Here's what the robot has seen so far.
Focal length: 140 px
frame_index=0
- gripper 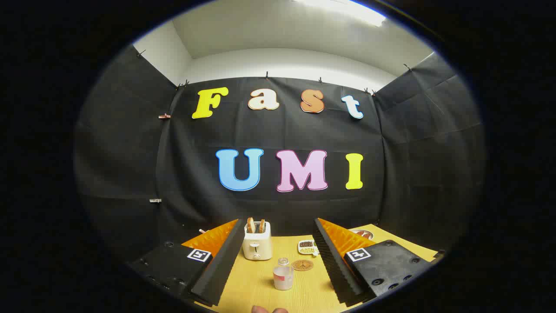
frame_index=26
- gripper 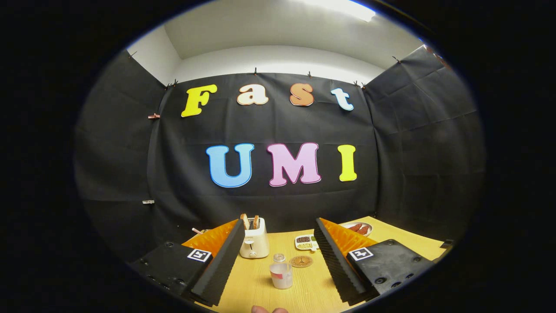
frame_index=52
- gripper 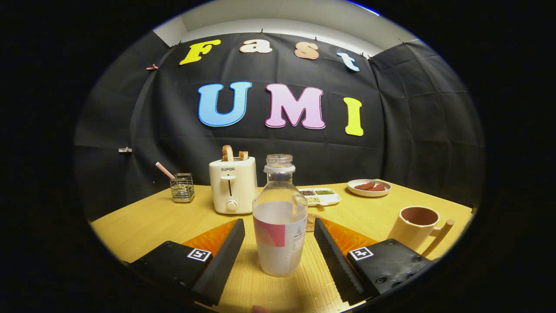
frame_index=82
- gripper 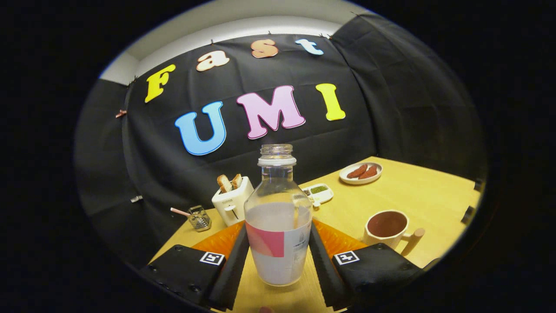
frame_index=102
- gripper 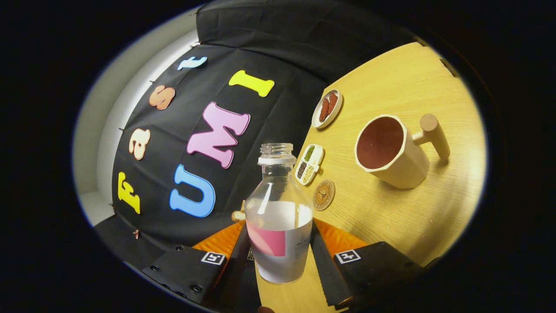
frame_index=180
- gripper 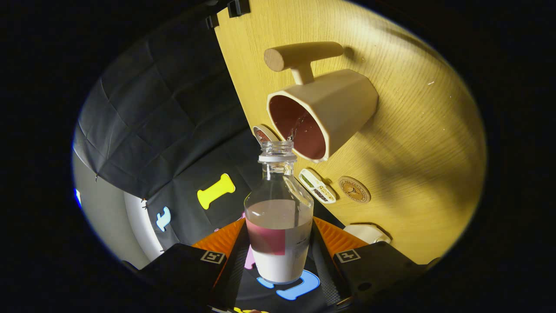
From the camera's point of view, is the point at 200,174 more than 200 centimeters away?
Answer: No
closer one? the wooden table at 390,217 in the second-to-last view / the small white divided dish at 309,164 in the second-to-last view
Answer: The wooden table
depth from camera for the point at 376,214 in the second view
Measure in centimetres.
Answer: Roughly 99.6 centimeters
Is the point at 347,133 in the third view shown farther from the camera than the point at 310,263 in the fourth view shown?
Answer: Yes
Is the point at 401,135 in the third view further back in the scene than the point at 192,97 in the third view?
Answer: Yes
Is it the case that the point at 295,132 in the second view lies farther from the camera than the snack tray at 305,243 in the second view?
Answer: Yes
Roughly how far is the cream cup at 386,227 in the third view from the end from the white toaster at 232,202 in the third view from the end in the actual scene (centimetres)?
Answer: Roughly 39.2 centimeters
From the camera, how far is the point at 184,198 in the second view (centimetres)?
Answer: Roughly 73.2 centimeters
